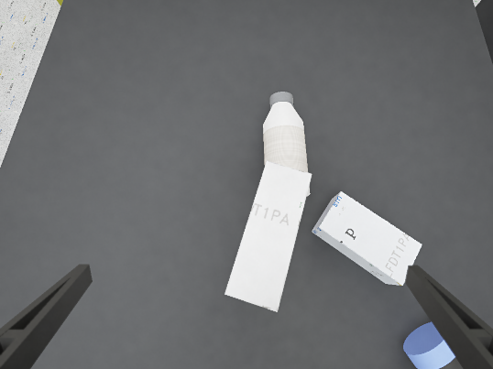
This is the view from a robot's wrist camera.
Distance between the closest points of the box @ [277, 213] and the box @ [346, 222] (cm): 4.2
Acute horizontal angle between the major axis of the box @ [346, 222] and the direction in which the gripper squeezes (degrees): 35
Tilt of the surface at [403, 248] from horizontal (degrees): 0
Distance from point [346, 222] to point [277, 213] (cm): 18.8
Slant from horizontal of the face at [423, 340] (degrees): 90
